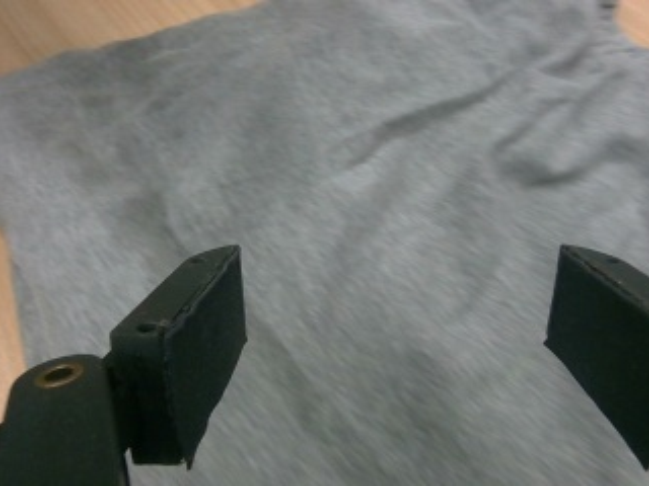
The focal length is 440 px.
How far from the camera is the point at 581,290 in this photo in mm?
85

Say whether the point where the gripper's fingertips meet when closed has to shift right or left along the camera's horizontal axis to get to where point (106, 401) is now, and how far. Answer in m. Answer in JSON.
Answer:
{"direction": "left", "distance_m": 0.046}

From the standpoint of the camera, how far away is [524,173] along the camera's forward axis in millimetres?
205

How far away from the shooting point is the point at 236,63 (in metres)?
0.246

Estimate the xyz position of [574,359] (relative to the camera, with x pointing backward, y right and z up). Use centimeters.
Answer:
(-8.8, 5.2, -2.4)

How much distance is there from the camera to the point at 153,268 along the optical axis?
0.188 meters

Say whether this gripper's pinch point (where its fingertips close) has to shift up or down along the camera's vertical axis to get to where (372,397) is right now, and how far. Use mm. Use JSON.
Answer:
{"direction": "down", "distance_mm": 50}

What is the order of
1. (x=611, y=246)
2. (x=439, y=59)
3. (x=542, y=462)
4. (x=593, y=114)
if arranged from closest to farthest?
(x=542, y=462)
(x=611, y=246)
(x=593, y=114)
(x=439, y=59)

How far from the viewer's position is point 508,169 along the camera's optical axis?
8.13 inches

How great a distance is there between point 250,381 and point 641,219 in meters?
0.185

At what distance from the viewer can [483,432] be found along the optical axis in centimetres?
15.2

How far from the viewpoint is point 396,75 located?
23.9cm

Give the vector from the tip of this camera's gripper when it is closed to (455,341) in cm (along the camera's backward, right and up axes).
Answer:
(-5.7, 3.3, -3.2)

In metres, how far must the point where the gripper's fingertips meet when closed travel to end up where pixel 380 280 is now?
0.071

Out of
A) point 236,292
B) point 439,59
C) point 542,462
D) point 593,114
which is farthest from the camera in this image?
point 439,59

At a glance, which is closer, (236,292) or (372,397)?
(236,292)

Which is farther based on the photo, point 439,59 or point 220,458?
point 439,59

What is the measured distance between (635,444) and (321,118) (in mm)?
191

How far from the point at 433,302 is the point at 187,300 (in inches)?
4.73

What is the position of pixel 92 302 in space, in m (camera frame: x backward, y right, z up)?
(-0.180, -0.091, -0.024)

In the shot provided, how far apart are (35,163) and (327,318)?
0.518ft

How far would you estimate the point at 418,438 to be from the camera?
152 millimetres

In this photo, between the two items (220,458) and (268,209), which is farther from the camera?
(268,209)

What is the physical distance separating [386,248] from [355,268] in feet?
0.054

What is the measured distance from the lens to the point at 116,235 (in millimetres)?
196

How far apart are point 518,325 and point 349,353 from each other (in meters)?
0.068

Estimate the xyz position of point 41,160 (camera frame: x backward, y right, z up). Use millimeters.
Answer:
(-217, -132, 39)
